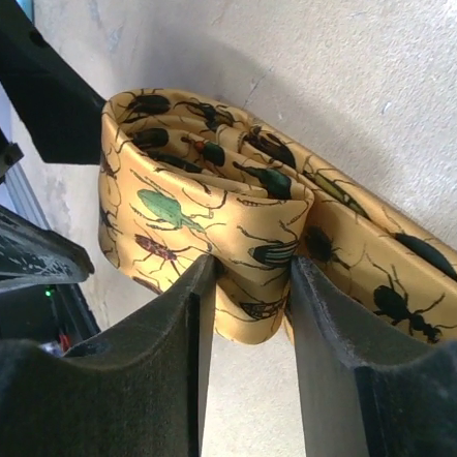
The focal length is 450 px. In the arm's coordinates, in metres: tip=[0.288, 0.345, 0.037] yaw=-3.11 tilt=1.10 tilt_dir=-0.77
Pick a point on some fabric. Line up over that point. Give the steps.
Fabric: at (217, 188)
Where the gripper would land: (252, 262)
Error right in the picture ≈ 0.004 m
Error up in the picture ≈ 0.027 m
Picture right, in the arm's axes = (cos(yaw), sin(yaw)) = (cos(-3.11), sin(-3.11)) = (-1.000, -0.032)
Picture up, in the arm's axes = (-sin(yaw), cos(yaw)) = (0.032, -1.000)
Move = error right × picture right + error up × picture up = 0.004 × (-1.000, -0.032) + 0.027 × (0.032, -1.000) = (-0.003, -0.027) m
Goal = tip + move = (0.288, 0.345) + (-0.003, -0.027) = (0.285, 0.318) m
Distance to move = √((-0.003)² + (-0.027)²) = 0.027 m
Lined up before the move (within 0.02 m)? 0.027 ≥ 0.02, so no
